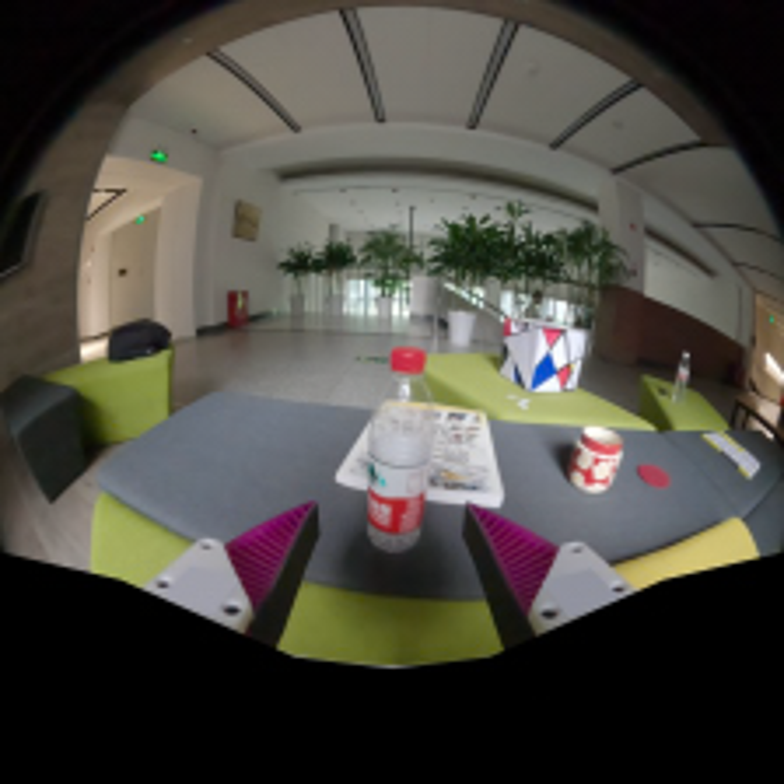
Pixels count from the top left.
* **true width of the bottle at pixel <400, 428>:** 0.056 m
* **the bottle at pixel <400, 428> vs the magazine at pixel <463, 467> nearer camera:** the bottle
